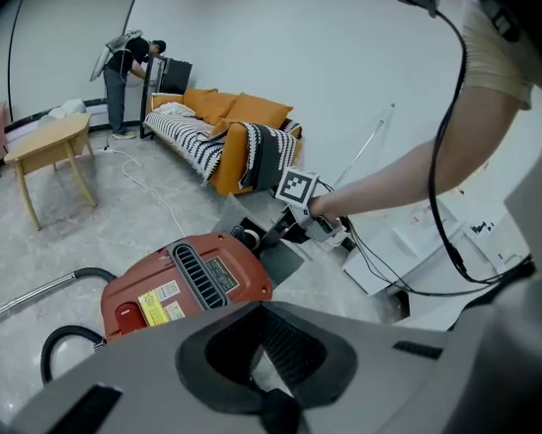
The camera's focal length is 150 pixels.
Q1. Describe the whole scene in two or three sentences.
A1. The view shows a room with a shiny grey floor and pale walls, where a red machine with a hose sits near the camera and an arm reaches in from the right, holding a device with a black-and-white square marker. Further back there is an orange sofa with cushions and patterned cloths, and a light wooden table to the left. A person in dark clothes and a cap stands in the background, near the sofa.

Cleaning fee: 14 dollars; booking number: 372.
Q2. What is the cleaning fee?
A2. The cleaning fee is 14 dollars.

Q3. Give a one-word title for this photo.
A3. Workspace

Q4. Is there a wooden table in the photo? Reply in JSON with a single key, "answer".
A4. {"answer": "yes"}

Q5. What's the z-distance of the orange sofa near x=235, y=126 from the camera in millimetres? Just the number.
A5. 636

